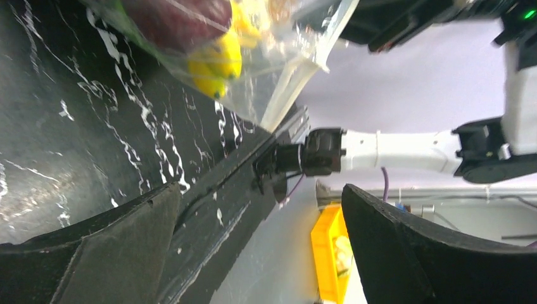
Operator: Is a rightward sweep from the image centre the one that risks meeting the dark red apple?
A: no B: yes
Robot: A: no
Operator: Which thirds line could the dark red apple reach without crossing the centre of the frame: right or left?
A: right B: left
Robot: B: left
